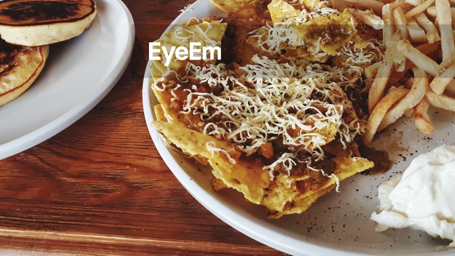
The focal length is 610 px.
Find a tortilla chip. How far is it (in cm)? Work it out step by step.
Position in the image: (220, 160)
Endpoints: (156, 121), (265, 188)
Size in the image = √((265 - 156)² + (188 - 121)²) = 128 px
Actual size ≈ 7.8 cm
Distance = focal length × actual size / size in the image = 610 × 7.8 / 128 = 37.2 cm
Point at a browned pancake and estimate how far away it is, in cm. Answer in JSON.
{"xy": [40, 18], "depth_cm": 46.5}
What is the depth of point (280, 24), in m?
0.46
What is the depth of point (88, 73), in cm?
45.6
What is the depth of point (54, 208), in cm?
38.5
